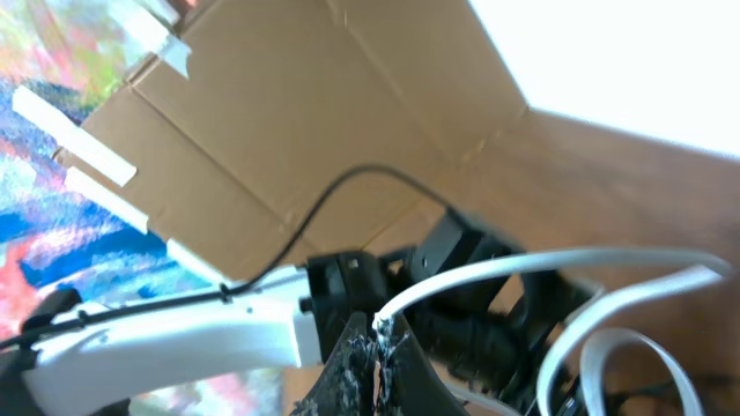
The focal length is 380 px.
* **sensor-to-spot at pixel (696,198) distance (centimetres):** 47.5
* **the spot at pixel (87,350) or the spot at pixel (672,32) in front:** spot at pixel (87,350)
* **depth to the spot at pixel (309,289) (centimetres):** 27.3
